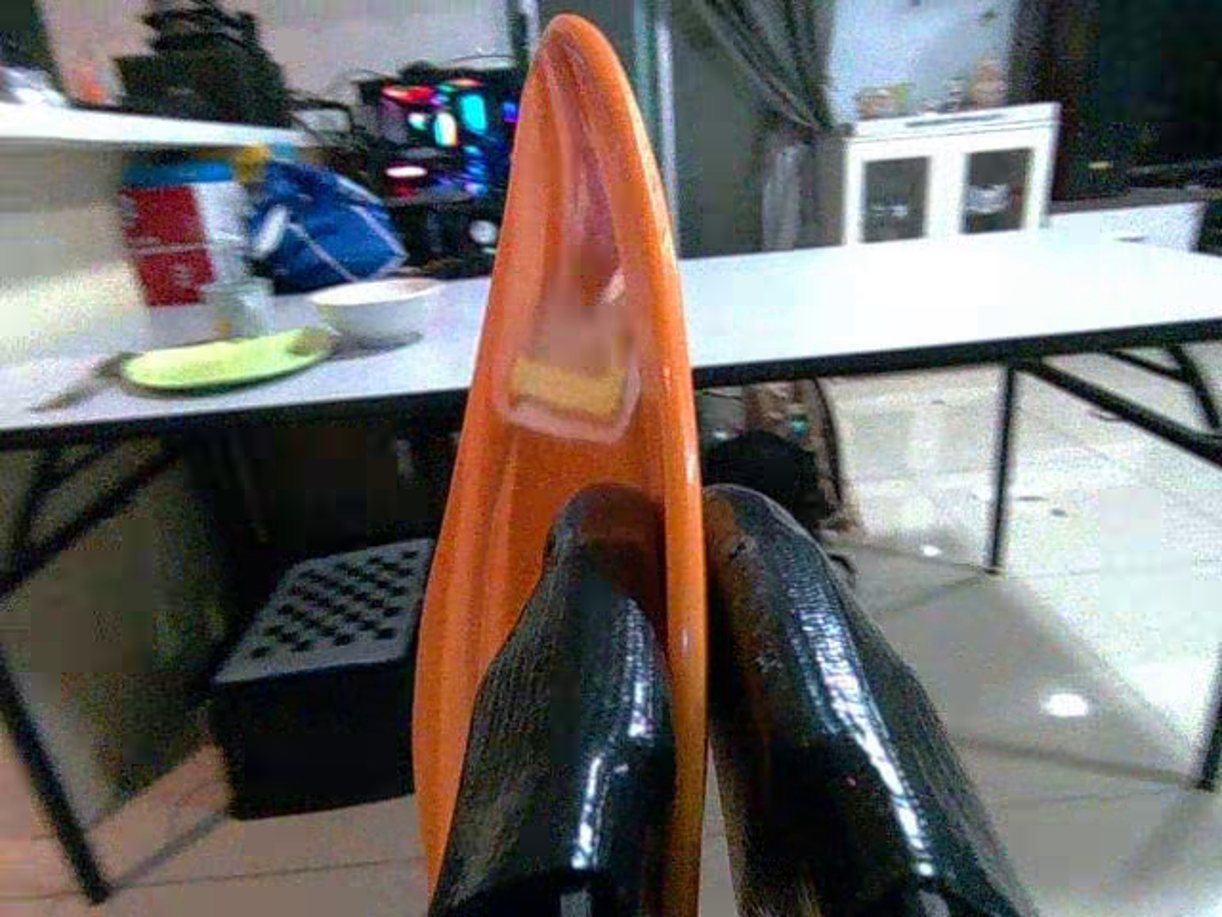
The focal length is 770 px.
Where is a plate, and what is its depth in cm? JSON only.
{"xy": [239, 362], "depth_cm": 84.8}
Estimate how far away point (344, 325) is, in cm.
88.2
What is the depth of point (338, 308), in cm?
87.0
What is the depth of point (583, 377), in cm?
15.9
